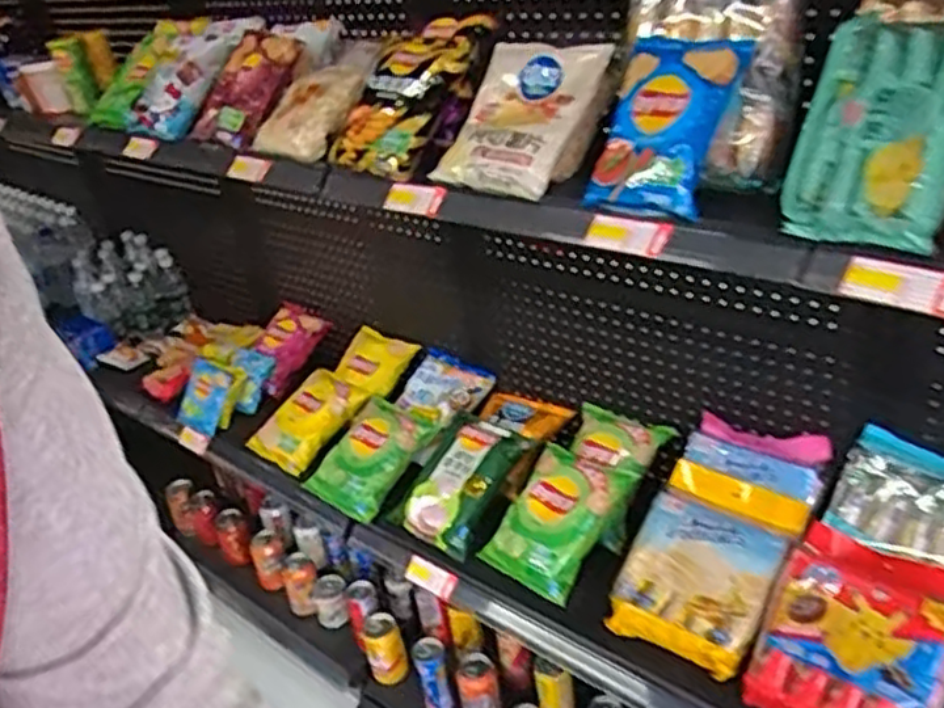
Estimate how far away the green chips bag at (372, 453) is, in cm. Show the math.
Edge pixels: (409, 409), (335, 508)
True size ≈ 21.5 cm
Size in the image = √((409 − 335)² + (508 − 409)²) = 124 px
Focal length ≈ 860 px
Distance from the camera = focal length × true size / size in the image = 860 × 21.5 / 124 = 149.1 cm
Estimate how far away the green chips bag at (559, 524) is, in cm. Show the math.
Edge pixels: (596, 464), (520, 584)
True size ≈ 21.3 cm
Size in the image = √((596 − 520)² + (584 − 464)²) = 142 px
Distance from the camera = focal length × true size / size in the image = 860 × 21.3 / 142 = 129.0 cm
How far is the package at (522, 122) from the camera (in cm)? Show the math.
Edge pixels: (428, 177), (615, 46)
True size ≈ 28.3 cm
Size in the image = √((615 − 428)² + (177 − 46)²) = 228 px
Distance from the camera = focal length × true size / size in the image = 860 × 28.3 / 228 = 106.7 cm
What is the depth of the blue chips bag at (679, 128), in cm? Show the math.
Edge pixels: (696, 40), (638, 215)
True size ≈ 19.6 cm
Size in the image = √((696 − 638)² + (215 − 40)²) = 184 px
Distance from the camera = focal length × true size / size in the image = 860 × 19.6 / 184 = 91.6 cm
